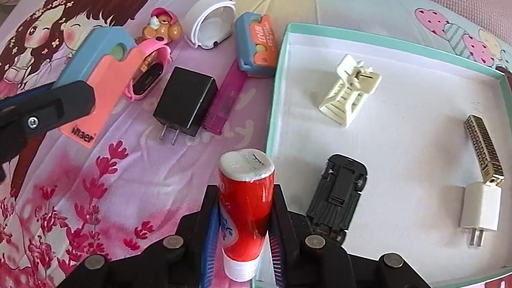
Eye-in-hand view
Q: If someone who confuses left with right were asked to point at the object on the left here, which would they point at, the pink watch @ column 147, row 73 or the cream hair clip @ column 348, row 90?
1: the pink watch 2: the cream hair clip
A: 2: the cream hair clip
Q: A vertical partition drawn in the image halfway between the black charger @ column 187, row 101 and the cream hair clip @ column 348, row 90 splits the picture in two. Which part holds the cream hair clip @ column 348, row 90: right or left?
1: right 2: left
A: 1: right
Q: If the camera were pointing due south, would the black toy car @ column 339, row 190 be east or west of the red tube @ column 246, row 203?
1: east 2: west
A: 2: west
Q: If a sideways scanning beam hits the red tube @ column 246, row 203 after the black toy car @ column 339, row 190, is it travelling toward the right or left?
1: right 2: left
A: 2: left
